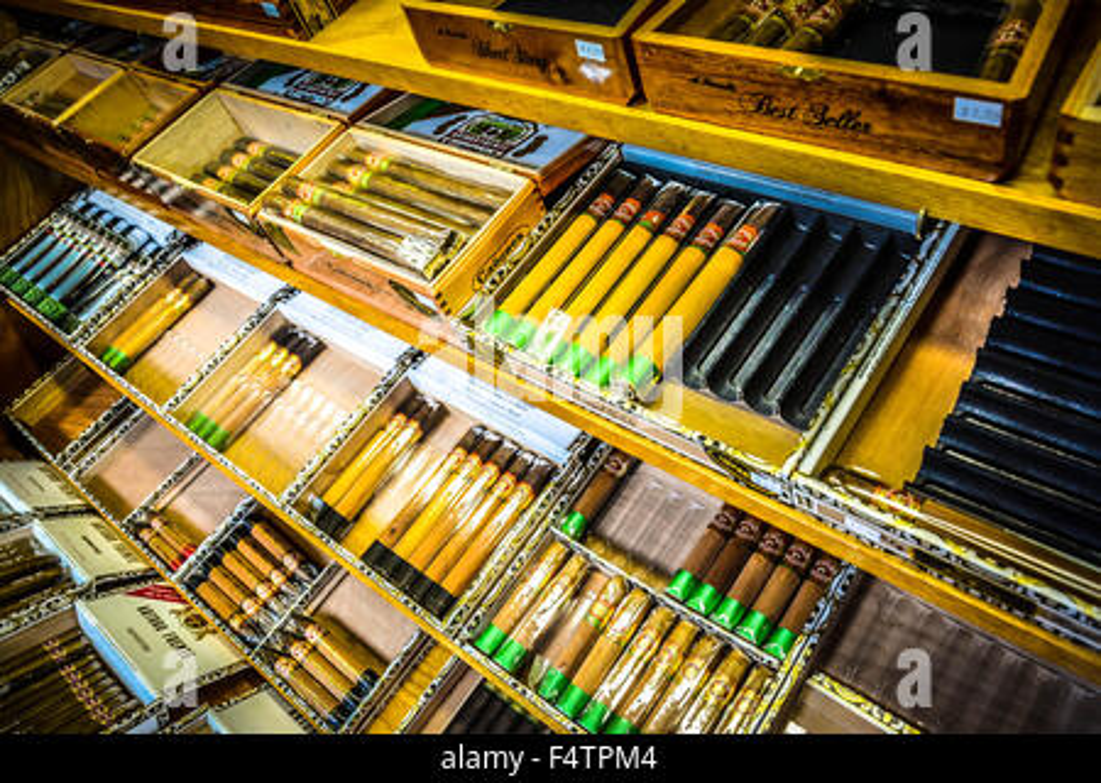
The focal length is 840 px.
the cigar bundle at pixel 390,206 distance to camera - 56.6 cm.
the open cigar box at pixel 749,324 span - 23.9 cm.
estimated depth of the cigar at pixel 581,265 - 51.1 cm.
